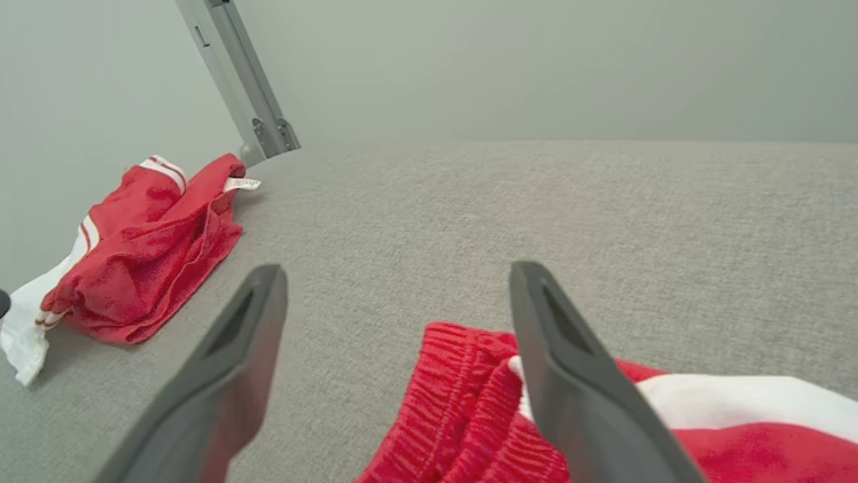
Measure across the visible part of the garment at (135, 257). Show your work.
Real size ≈ 25.7 cm
Endpoints: (22, 382), (228, 155)
Apparent size = √((228 - 22)² + (382 - 155)²) = 307 px
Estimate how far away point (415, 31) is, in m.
0.842
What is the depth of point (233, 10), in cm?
102.0
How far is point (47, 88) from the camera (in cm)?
77.1
